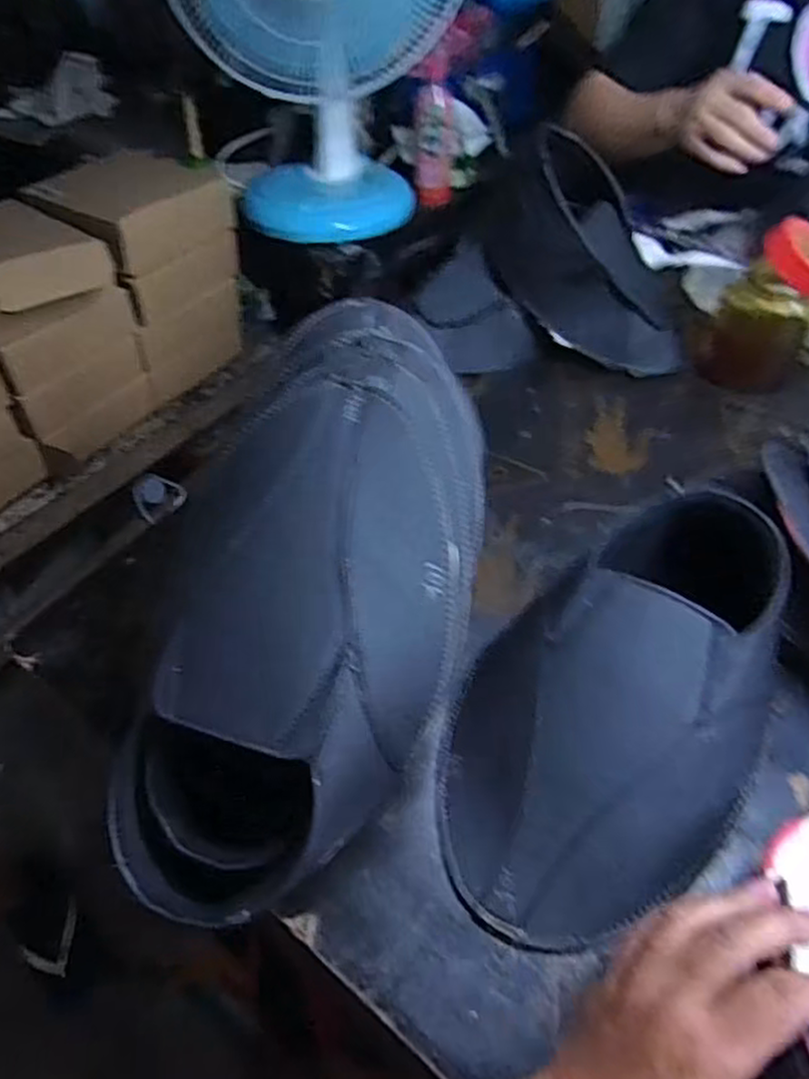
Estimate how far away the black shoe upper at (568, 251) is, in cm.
70.0
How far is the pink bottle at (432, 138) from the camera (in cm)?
115.2
